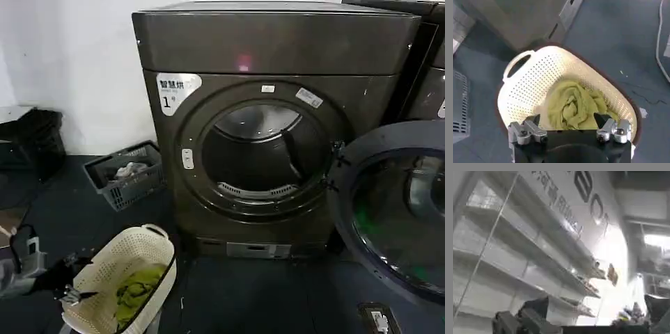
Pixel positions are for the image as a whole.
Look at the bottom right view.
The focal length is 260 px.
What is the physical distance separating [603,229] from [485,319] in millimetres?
3173

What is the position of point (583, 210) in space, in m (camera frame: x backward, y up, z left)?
(-3.980, 0.652, -0.346)

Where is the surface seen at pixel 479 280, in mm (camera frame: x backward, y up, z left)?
(-2235, -231, 679)

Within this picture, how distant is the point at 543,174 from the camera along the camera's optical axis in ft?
9.31

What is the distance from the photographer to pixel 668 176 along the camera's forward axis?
4.77 metres

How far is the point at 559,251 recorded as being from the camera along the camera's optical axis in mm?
3374

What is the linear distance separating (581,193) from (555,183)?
2.680 ft

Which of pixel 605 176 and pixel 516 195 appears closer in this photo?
pixel 516 195

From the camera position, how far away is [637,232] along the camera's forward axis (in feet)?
24.05

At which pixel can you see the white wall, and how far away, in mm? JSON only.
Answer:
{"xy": [569, 172], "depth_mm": 3367}

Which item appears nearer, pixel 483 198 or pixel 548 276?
pixel 483 198

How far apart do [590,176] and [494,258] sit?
2.34 m

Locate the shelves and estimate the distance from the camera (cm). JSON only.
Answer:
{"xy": [514, 240], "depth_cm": 232.8}

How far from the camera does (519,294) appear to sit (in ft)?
9.16

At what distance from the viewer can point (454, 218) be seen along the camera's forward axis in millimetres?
1874

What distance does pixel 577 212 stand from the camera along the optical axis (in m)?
3.79

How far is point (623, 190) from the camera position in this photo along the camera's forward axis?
16.832 feet

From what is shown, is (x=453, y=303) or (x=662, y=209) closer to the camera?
(x=453, y=303)

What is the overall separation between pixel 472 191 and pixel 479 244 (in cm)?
41.0
